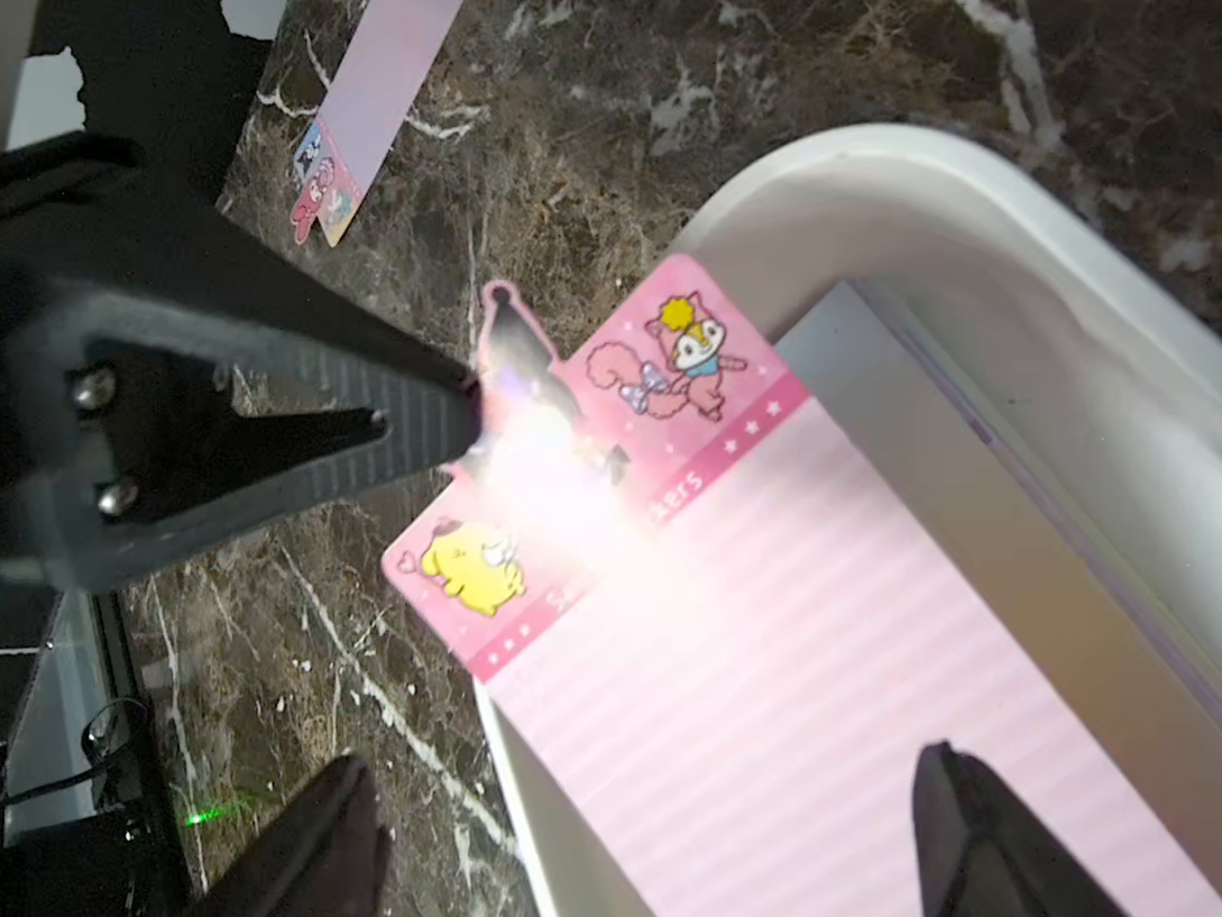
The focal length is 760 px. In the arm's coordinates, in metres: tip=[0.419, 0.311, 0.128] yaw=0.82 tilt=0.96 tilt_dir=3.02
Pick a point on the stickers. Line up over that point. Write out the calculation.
Stickers: at (801, 711)
Spot straight below the gripper: (865, 713)
Offset right in the picture ≈ -0.011 m
Offset up in the picture ≈ 0.000 m
Picture right, in the arm's axes = (cos(yaw), sin(yaw)) = (cos(0.82), sin(0.82)) = (0.682, 0.731)
Picture up, in the arm's axes = (-sin(yaw), cos(yaw)) = (-0.731, 0.682)
Move = offset right × picture right + offset up × picture up = -0.011 × (0.682, 0.731) + 0.000 × (-0.731, 0.682) = (-0.008, -0.008) m
Goal = tip + move = (0.419, 0.311) + (-0.008, -0.008) = (0.411, 0.303) m
Distance to move = √((-0.008)² + (-0.008)²) = 0.011 m
Lined up already (within 0.02 m)? 0.011 < 0.02, so yes
